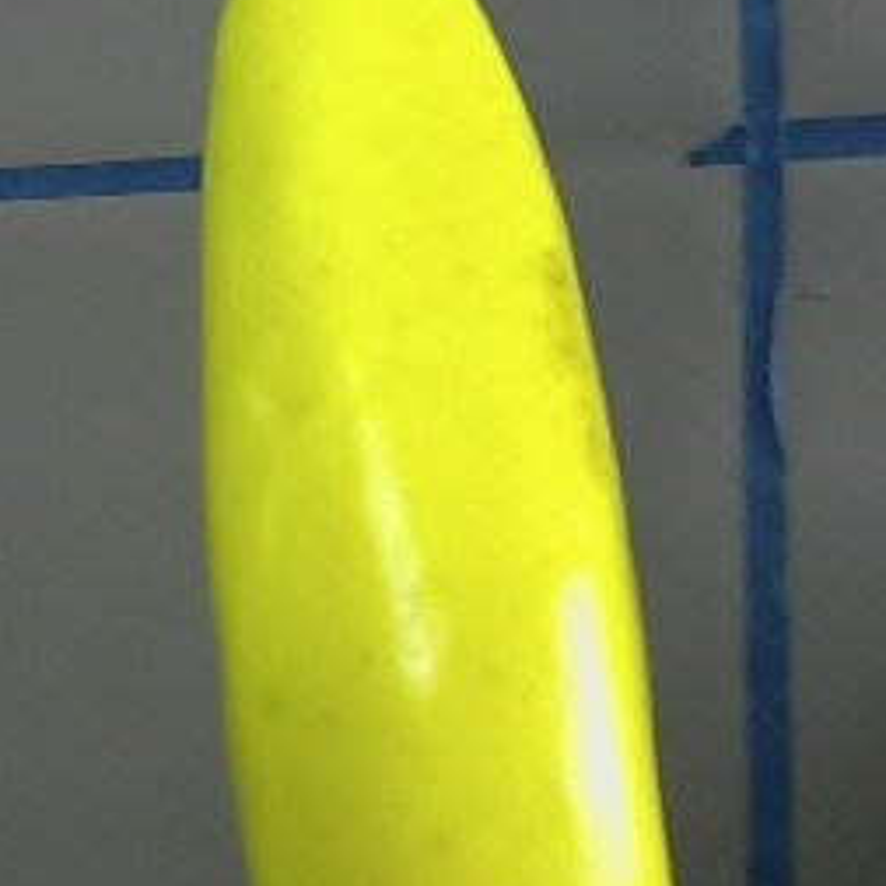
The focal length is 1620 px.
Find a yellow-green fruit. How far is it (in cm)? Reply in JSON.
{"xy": [439, 709], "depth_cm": 13.8}
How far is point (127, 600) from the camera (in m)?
0.439
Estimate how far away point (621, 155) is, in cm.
40.6
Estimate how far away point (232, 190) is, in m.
0.174
